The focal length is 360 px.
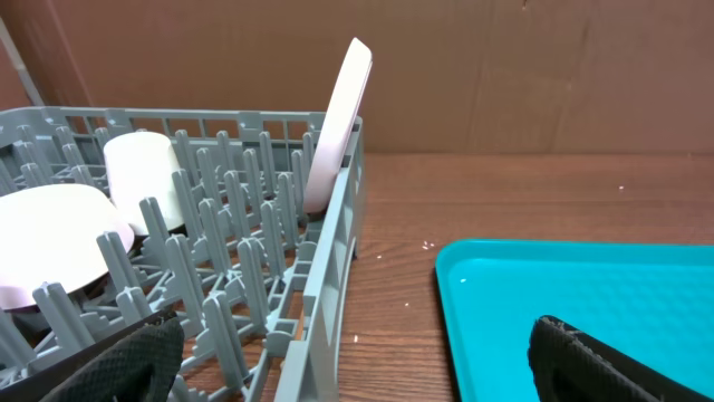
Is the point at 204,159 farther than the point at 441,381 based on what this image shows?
Yes

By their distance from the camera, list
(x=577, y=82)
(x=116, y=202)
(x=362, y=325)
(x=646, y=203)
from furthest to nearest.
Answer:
(x=577, y=82), (x=646, y=203), (x=116, y=202), (x=362, y=325)

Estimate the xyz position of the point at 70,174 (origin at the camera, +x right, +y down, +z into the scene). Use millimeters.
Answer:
(-403, -38, 502)

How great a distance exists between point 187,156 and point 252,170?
0.12 meters

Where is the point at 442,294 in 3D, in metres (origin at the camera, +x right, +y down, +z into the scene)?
(0.073, 0.080, 0.315)

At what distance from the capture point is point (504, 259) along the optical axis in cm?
37.4

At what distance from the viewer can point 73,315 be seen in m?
0.22

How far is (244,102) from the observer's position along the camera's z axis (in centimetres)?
58.2

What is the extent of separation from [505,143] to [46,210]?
0.60 m

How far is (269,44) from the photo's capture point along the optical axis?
532mm

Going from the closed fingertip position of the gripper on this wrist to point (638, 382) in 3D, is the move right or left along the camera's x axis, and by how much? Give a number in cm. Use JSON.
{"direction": "right", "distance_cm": 4.9}

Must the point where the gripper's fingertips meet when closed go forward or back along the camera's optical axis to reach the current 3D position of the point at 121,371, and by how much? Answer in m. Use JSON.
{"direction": "back", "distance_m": 0.024}

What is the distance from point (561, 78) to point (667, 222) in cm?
25.1

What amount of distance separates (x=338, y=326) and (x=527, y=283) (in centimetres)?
20.0

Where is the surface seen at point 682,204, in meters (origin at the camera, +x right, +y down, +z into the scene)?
(0.426, 0.004, 0.471)

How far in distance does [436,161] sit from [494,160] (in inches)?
3.80

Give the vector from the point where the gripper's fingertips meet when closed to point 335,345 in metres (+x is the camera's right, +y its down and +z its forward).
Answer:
(-0.014, 0.061, 0.145)

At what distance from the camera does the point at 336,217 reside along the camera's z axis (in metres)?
0.26

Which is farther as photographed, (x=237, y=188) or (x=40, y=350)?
(x=237, y=188)

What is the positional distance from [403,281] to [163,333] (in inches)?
11.13

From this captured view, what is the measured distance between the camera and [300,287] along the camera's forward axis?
1.072ft

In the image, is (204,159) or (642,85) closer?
(204,159)

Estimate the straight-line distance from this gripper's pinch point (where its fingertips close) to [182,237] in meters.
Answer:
0.20

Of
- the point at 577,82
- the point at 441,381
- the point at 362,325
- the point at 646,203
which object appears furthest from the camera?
the point at 577,82

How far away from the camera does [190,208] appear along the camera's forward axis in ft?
1.19

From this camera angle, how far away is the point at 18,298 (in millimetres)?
253

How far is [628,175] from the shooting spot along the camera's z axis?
54.4 cm
